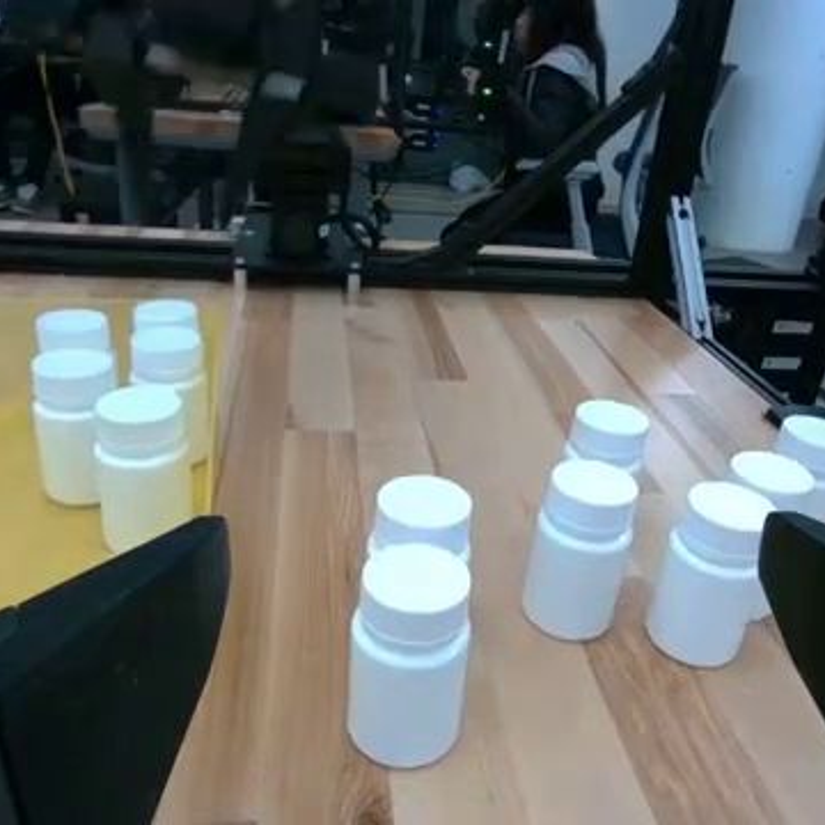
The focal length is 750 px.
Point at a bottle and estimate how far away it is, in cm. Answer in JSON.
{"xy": [413, 617], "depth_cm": 22.7}
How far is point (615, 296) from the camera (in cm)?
77.5
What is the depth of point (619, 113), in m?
0.707
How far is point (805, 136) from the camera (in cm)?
361.9
